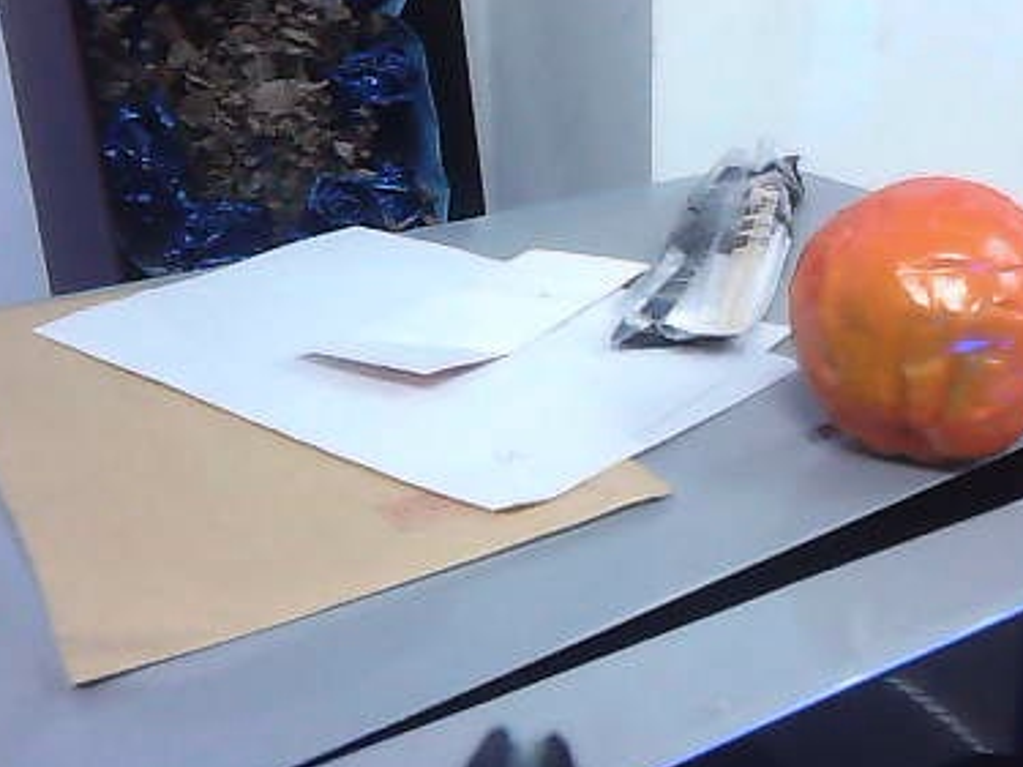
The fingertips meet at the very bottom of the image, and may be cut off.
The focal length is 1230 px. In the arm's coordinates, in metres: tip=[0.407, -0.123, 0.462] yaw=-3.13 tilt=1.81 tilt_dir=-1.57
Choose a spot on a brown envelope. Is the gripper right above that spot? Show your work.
Brown envelope: pixel (181, 528)
Spot straight below the gripper: below the image
Gap right in the image ≈ -0.107 m
Gap up in the image ≈ 0.188 m
Image right, in the arm's axes = (cos(yaw), sin(yaw)) = (cos(-3.13), sin(-3.13)) = (-1.000, -0.012)
Image up, in the arm's axes = (-sin(yaw), cos(yaw)) = (0.012, -1.000)
Move = gap right · image right + gap up · image up = -0.107 · (-1.000, -0.012) + 0.188 · (0.012, -1.000) = (0.109, -0.187) m
New position = tip + move = (0.407, -0.123) + (0.109, -0.187) = (0.516, -0.310) m
Distance to move = √(0.109² + (-0.187)²) = 0.216 m
Lined up (within 0.02 m)? 0.216 ≥ 0.02, so no
